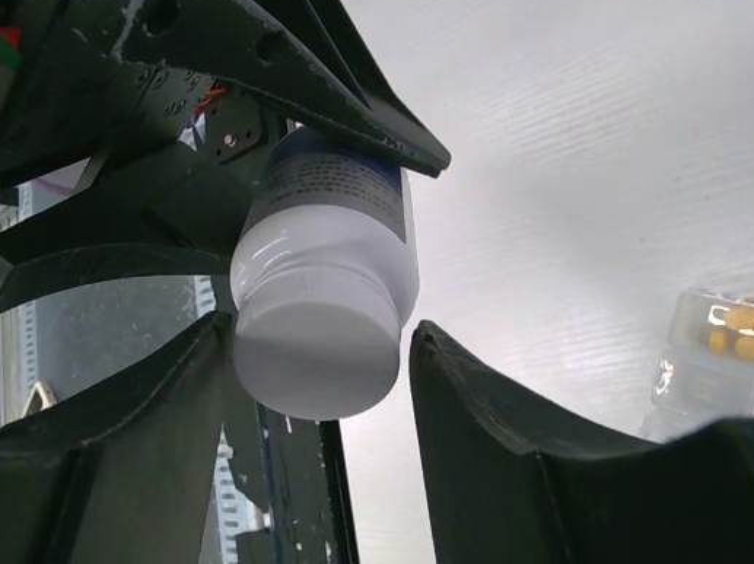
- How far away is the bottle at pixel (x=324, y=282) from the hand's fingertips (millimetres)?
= 26
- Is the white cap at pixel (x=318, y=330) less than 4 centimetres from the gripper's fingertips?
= Yes.
